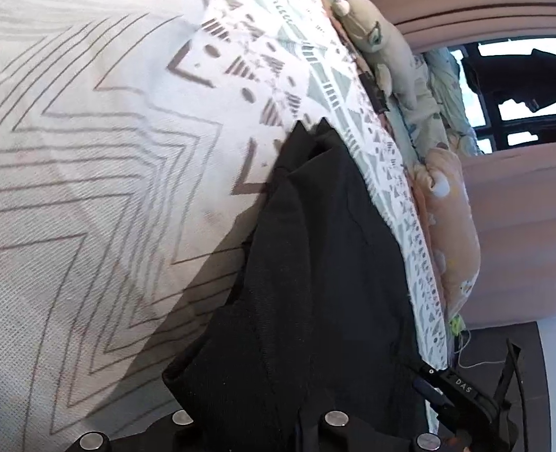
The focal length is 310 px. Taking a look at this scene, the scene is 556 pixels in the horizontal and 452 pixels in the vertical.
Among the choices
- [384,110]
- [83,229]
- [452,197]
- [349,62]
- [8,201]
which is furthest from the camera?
[452,197]

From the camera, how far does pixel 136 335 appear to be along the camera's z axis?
10.4 centimetres

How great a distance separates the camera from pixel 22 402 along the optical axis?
0.187 feet

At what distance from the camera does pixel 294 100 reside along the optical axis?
0.31 m

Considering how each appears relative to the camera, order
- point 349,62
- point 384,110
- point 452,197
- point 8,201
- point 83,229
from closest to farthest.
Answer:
point 8,201, point 83,229, point 349,62, point 384,110, point 452,197

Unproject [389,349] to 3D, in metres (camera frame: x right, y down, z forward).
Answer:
(0.133, 0.139, 0.318)

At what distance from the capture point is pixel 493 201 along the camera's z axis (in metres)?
1.45

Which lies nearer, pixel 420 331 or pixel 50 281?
pixel 50 281

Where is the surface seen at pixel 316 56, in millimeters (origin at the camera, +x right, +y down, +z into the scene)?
(67, -287, 453)

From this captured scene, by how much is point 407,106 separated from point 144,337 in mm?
1545

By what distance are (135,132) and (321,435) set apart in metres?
0.13

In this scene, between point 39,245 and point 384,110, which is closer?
point 39,245

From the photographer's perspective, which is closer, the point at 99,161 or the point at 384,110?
the point at 99,161

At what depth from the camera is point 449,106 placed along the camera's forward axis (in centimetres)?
149.6

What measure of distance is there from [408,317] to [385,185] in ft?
1.05

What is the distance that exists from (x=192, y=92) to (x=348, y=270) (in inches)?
7.64

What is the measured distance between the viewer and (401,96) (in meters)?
1.25

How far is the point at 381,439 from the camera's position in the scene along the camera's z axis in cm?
6.5

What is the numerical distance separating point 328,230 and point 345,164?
9.4cm

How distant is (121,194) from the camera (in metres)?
0.11

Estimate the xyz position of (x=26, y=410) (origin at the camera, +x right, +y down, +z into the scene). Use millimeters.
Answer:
(-79, 54, 57)

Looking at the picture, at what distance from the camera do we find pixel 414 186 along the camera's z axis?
0.98m

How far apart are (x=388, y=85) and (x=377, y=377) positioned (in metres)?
1.10
